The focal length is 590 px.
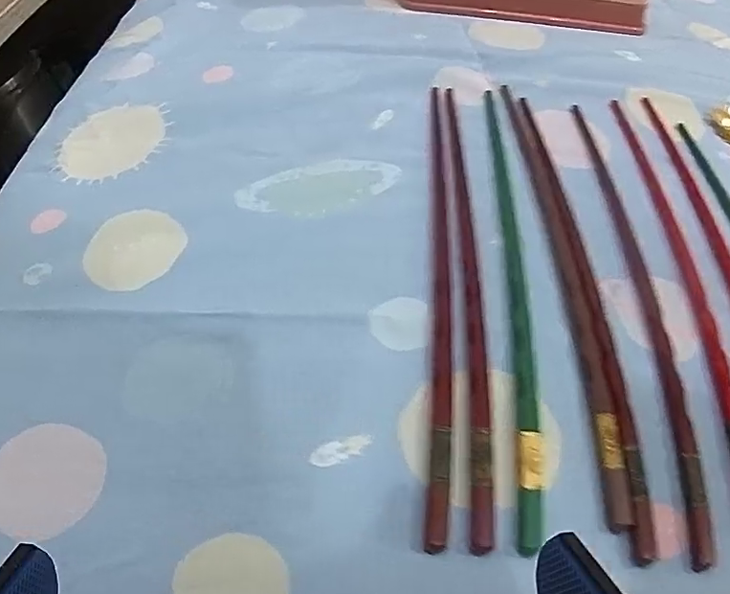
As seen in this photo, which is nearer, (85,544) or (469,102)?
(85,544)

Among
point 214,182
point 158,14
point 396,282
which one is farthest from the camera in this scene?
point 158,14

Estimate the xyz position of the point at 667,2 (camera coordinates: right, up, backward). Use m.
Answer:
(0.276, 0.269, -0.431)

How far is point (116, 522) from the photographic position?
0.169m

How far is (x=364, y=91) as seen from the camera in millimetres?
313

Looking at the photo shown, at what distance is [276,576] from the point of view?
0.523 feet

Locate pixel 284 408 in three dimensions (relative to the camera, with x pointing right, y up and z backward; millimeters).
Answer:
(-27, -38, -196)

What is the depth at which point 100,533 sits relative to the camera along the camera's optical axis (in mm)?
166

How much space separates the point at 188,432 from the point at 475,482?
0.097m

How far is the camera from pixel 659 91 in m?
0.324

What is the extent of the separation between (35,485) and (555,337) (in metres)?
0.197

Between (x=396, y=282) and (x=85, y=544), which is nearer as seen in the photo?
(x=85, y=544)

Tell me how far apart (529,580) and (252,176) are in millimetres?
207

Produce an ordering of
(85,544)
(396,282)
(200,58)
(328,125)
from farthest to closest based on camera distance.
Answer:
(200,58), (328,125), (396,282), (85,544)

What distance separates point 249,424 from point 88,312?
0.089 meters

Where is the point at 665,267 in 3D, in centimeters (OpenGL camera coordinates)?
(13.2, 1.6, -23.5)

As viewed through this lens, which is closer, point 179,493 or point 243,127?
point 179,493

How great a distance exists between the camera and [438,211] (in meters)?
0.252

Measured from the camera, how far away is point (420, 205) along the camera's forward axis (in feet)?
0.840

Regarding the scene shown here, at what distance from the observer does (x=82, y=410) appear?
194 mm

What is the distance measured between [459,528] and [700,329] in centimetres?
13.2

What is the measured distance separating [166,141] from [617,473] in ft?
0.855

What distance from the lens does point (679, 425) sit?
0.186 m
